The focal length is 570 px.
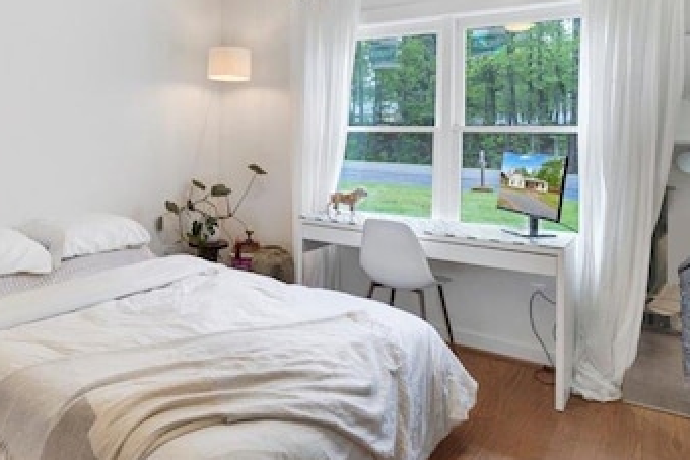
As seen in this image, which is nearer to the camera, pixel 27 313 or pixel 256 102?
pixel 27 313

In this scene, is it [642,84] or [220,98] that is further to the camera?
[220,98]

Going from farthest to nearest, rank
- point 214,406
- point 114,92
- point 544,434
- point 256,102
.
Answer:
point 256,102 → point 114,92 → point 544,434 → point 214,406

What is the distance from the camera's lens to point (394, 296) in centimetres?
403

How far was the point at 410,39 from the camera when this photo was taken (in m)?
3.94

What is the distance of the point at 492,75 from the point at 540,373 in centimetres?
179

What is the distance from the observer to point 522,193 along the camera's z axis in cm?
346

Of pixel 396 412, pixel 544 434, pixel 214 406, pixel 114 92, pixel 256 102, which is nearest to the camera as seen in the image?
pixel 214 406

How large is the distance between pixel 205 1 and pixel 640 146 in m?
3.11

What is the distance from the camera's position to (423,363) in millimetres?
2428

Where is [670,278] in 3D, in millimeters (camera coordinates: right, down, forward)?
(1623, 213, 3357)

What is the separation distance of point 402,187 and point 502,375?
4.33 ft

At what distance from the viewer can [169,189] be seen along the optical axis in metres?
4.12

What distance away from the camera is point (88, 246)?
302 cm

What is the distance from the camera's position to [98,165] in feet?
11.6

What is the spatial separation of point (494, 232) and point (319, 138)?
1298mm

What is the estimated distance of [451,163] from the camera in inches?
154

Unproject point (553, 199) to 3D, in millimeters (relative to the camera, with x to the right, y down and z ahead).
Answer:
(1100, -194, 3389)

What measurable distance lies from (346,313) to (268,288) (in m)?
0.52

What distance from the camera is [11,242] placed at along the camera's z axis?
2.65 m

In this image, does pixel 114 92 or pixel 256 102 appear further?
pixel 256 102

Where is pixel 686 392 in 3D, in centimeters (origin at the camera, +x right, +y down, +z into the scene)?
(163, 76, 332)

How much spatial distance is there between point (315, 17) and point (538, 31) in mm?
1443
